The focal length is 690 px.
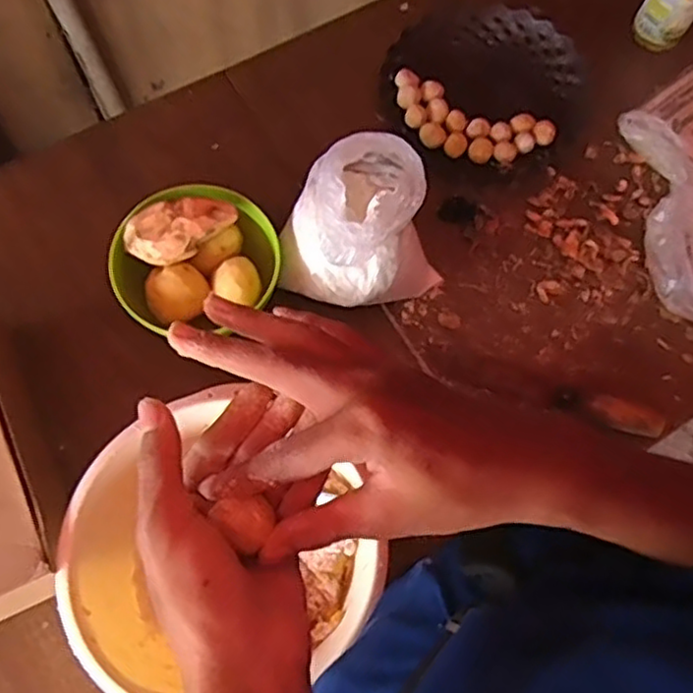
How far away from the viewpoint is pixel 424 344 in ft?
2.32

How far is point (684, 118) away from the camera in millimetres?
764

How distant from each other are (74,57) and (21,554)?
107.4 centimetres

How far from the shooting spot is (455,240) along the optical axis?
74.2cm

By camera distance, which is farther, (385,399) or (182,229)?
(182,229)

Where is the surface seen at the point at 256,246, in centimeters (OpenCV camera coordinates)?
(-8.7, -9.6, 66.7)

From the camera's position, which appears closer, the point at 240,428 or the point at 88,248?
the point at 240,428

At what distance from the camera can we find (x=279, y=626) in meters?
0.29

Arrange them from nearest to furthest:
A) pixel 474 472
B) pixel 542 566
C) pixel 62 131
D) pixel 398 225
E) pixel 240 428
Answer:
pixel 474 472 < pixel 240 428 < pixel 542 566 < pixel 398 225 < pixel 62 131

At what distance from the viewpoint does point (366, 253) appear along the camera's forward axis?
0.61 metres

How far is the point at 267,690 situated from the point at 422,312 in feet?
1.61

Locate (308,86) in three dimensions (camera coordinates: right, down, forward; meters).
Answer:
(-0.044, -0.298, 0.795)

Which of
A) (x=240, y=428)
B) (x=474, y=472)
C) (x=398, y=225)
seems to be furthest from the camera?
(x=398, y=225)

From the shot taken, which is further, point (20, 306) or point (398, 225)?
point (20, 306)

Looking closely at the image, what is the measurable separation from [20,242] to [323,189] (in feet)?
1.15

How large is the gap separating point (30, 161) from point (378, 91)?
0.39m

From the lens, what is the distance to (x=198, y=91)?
803 millimetres

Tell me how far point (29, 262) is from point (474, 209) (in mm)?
469

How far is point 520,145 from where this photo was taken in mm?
760

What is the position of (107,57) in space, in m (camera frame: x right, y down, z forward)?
(-0.441, -0.533, 1.292)

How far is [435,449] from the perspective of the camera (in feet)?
0.96

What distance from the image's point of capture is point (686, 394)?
0.70 metres

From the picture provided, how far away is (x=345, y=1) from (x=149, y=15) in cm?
47.6
